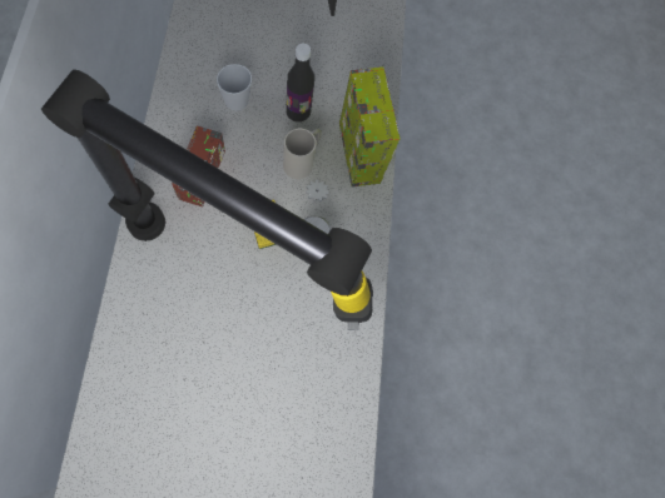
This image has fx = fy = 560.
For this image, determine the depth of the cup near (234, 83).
1.29 meters.
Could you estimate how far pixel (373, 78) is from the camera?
1.12 meters.
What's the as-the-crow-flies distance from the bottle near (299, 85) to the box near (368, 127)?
0.20 meters.
